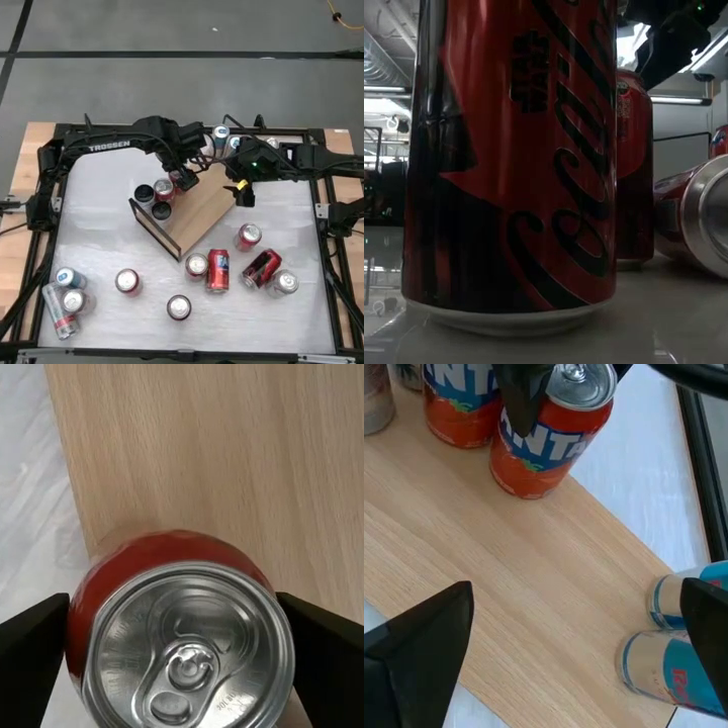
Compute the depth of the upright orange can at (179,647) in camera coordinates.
Close to 8.0 cm.
